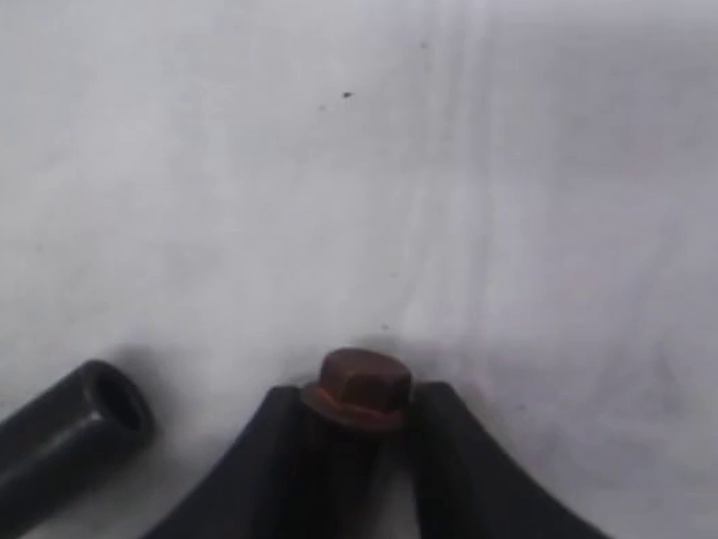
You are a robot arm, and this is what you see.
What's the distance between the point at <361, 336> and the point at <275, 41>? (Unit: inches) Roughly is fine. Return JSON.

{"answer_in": 2}

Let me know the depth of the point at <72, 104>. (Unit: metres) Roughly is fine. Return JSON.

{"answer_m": 0.12}

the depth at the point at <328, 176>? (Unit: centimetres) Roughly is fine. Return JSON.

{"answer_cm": 13}

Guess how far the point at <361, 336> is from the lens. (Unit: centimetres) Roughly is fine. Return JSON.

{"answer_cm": 13}

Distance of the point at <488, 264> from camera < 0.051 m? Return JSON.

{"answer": false}

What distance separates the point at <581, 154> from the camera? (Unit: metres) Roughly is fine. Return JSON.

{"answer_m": 0.13}

